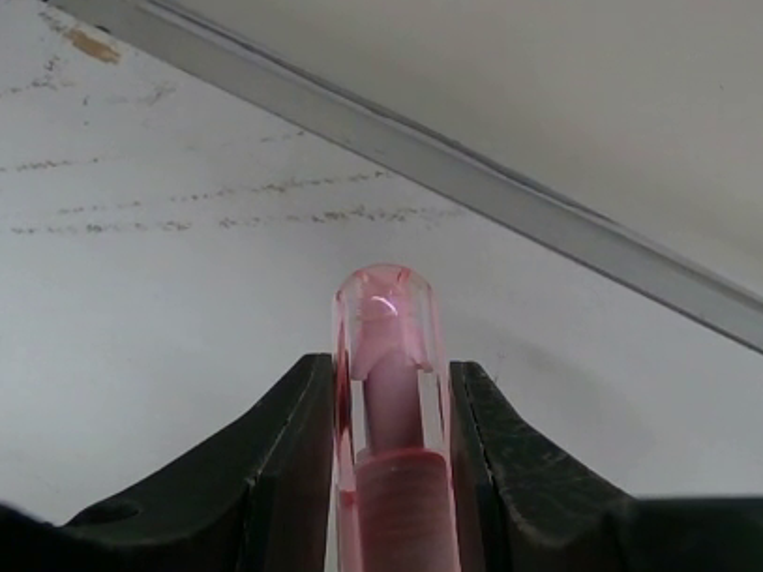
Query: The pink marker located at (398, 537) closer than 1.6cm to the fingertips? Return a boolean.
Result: false
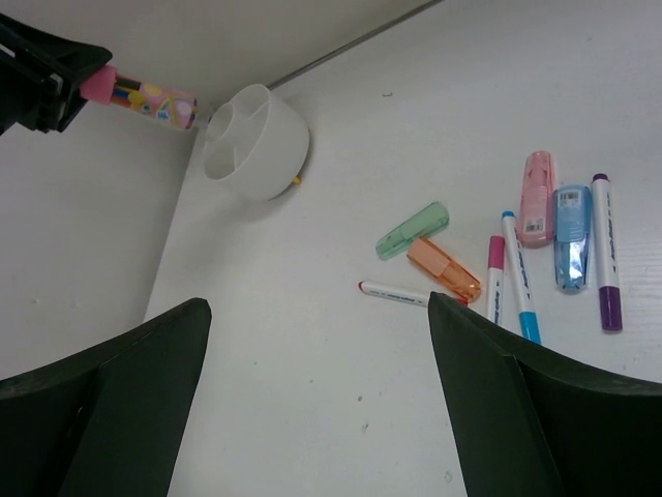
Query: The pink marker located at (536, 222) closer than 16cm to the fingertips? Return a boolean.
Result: false
